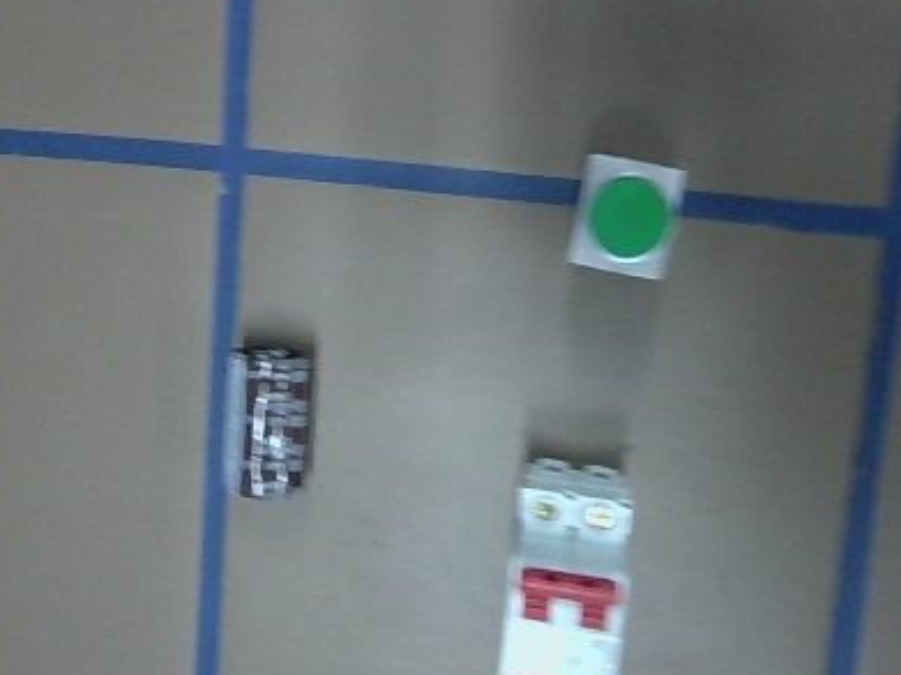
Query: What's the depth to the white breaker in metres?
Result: The white breaker sits about 0.352 m away.
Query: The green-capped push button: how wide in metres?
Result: Maybe 0.025 m.
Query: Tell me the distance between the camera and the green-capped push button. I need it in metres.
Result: 0.346 m or so.
